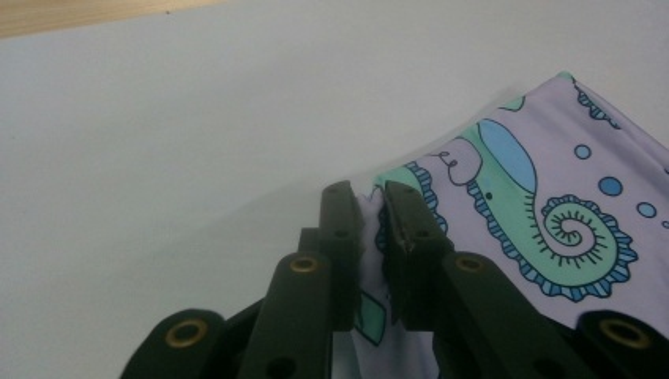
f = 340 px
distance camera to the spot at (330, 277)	2.7 inches
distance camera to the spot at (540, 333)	2.1 inches
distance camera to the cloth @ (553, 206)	4.4 inches
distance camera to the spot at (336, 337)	3.2 inches
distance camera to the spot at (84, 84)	5.0 inches
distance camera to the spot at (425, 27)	7.4 inches
